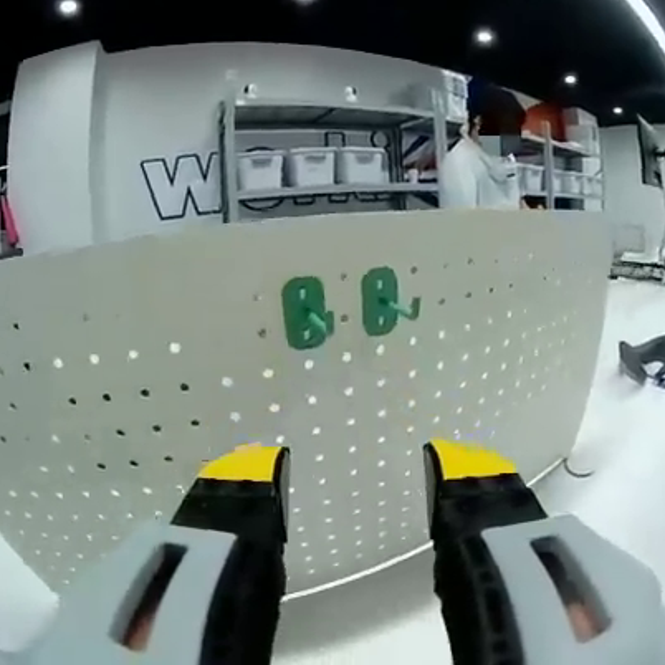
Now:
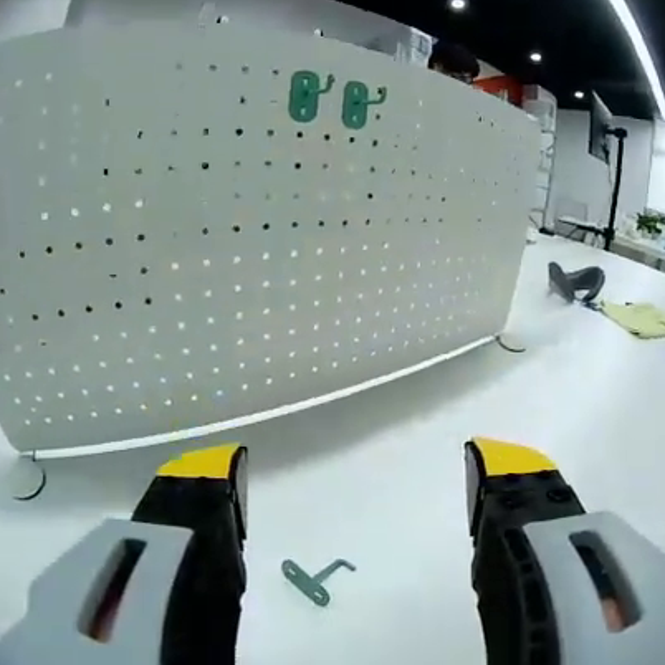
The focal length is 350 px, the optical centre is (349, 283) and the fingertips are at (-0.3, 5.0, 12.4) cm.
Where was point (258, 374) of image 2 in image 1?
[299, 553]
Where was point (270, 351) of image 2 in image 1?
[306, 538]
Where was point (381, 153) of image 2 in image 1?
[417, 350]
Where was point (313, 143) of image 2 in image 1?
[331, 367]
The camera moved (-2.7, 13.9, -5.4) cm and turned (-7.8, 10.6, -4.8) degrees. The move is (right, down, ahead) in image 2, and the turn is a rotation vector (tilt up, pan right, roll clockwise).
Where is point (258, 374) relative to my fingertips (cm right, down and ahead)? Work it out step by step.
Same point in image 1: (299, 553)
Lens distortion: too large to triangulate
Estimated depth ≈ 32.5 cm
Right of the camera ≈ -8.8 cm
Down from the camera ≈ 8.9 cm
Offset = (right, down, depth) − fingertips = (-8.8, 8.9, 32.5) − (-0.3, 5.0, 12.4) = (-8.5, 3.9, 20.1) cm
Between the fingers? no
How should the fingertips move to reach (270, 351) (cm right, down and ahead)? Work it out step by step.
Same point in image 1: (306, 538)
Lens distortion: too large to triangulate
Estimated depth ≈ 32.4 cm
Right of the camera ≈ -7.5 cm
Down from the camera ≈ 6.5 cm
Offset = (right, down, depth) − fingertips = (-7.5, 6.5, 32.4) − (-0.3, 5.0, 12.4) = (-7.2, 1.5, 20.0) cm
Between the fingers? no
